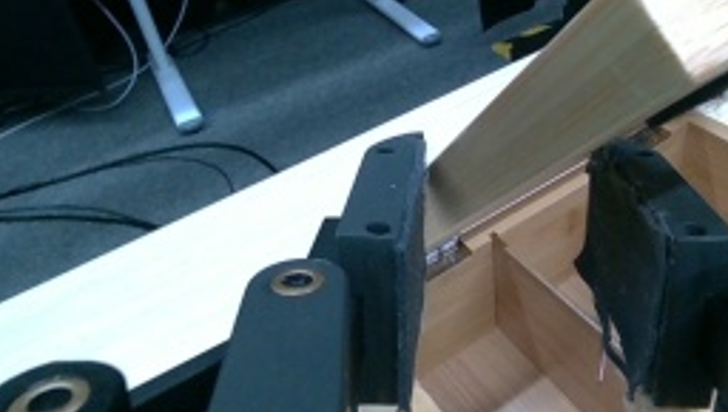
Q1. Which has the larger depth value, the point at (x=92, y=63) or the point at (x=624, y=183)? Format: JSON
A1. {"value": "point at (x=92, y=63)"}

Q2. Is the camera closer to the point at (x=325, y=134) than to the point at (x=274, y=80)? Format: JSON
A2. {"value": true}

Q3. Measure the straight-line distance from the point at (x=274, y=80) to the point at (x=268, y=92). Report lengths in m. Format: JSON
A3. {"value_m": 0.07}

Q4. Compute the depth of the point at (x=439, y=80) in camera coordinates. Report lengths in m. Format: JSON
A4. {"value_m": 1.73}

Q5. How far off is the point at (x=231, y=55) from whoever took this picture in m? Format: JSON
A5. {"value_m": 2.03}

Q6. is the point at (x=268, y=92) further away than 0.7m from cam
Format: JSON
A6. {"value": true}

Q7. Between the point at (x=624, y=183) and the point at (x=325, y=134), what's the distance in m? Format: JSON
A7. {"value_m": 1.55}

